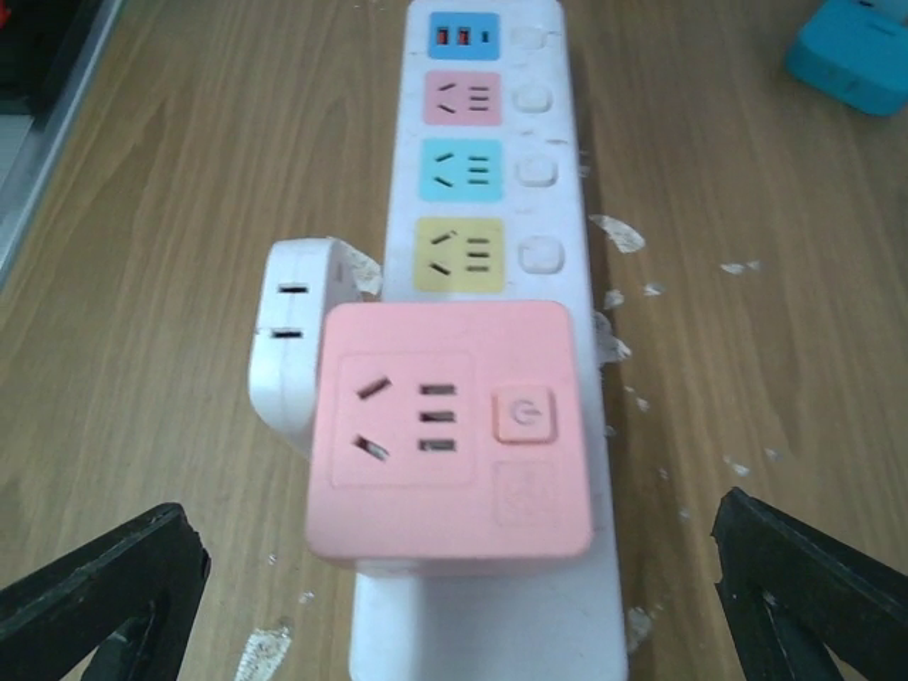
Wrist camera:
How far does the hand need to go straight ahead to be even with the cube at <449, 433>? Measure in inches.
1.1 in.
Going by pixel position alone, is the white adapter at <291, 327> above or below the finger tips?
Above.
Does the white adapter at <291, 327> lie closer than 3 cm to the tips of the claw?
No.
